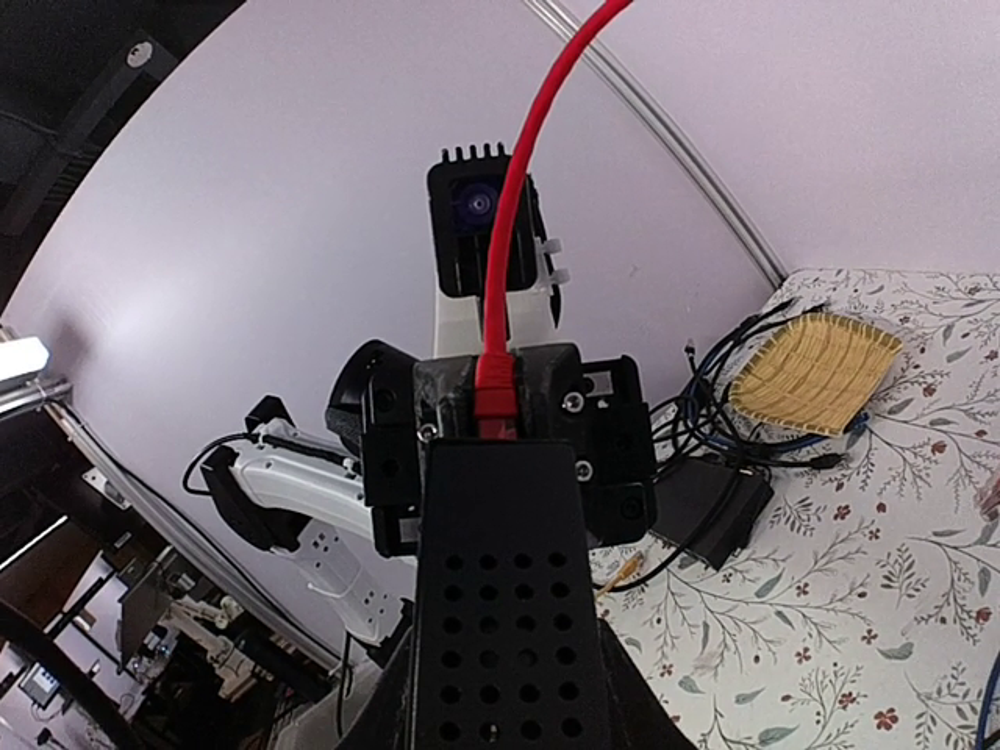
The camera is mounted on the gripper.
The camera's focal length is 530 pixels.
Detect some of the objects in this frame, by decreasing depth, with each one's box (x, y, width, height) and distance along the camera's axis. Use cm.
black cable bundle: [609, 298, 235, 294]; 66.3 cm
yellow woven basket: [731, 312, 171, 124]; 54.6 cm

